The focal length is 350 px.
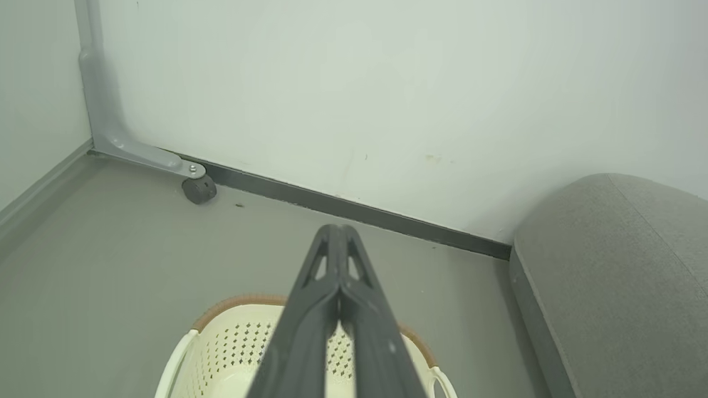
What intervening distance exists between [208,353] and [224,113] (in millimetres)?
439

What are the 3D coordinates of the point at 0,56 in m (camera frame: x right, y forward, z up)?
(-0.434, 0.392, 0.178)

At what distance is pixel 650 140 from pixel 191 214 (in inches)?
34.85

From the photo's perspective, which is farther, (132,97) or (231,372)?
(132,97)

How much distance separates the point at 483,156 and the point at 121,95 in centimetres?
70.2

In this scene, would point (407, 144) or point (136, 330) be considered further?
point (407, 144)

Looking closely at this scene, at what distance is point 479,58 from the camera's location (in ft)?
1.94

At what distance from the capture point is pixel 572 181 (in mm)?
729

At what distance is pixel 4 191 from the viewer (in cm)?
44.2

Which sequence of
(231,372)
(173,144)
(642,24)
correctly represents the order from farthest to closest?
(173,144), (642,24), (231,372)

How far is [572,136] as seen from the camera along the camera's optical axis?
2.194ft

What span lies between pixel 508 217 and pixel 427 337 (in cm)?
34.3

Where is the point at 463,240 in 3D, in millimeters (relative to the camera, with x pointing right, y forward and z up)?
(260, 837, -100)

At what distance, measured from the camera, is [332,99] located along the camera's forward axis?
25.08 inches

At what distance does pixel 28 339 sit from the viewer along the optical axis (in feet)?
1.35

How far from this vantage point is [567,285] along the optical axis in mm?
590

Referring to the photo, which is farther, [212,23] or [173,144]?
[173,144]

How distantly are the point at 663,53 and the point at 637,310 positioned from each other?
1.346 ft

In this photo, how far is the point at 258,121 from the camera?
0.67 m

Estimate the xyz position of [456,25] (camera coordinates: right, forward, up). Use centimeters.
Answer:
(15.7, 55.9, 26.8)

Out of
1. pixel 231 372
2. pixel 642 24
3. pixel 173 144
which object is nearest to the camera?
pixel 231 372

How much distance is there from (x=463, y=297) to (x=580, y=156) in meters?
0.36

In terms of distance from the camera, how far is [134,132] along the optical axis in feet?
2.23
